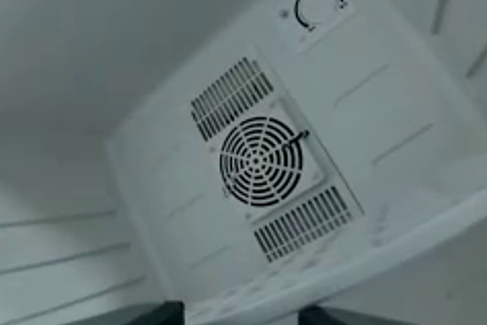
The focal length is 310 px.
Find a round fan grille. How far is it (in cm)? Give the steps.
Location: (259, 151)
Opposite edges: (261, 118), (261, 206)
Apparent size = 206 − 118 = 88 px
Actual size ≈ 7.7 cm
Depth = focal length × actual size ÷ apparent size = 310 × 7.7 ÷ 88 = 27.1 cm
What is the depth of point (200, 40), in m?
0.298
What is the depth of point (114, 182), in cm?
34.5
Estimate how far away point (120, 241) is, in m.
0.308
